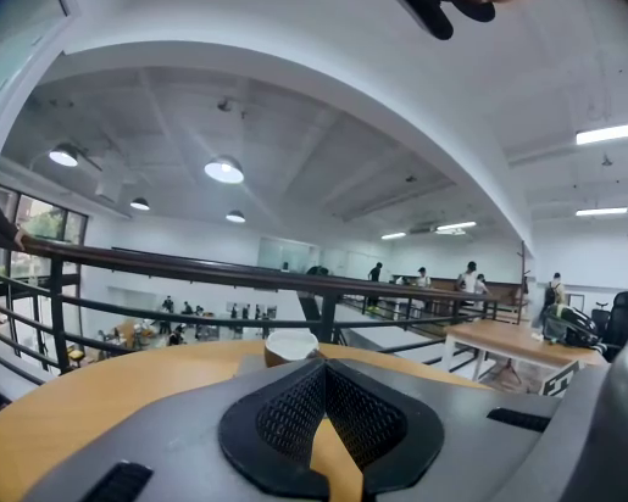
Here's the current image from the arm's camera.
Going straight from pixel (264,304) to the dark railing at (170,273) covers 18.4 feet.
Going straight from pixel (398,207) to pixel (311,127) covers 10.9 feet.
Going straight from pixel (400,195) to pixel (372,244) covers 7.8 feet.
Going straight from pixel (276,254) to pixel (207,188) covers 9.3 feet.
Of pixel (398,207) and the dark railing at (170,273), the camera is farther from pixel (398,207).
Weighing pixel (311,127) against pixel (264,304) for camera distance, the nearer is pixel (311,127).
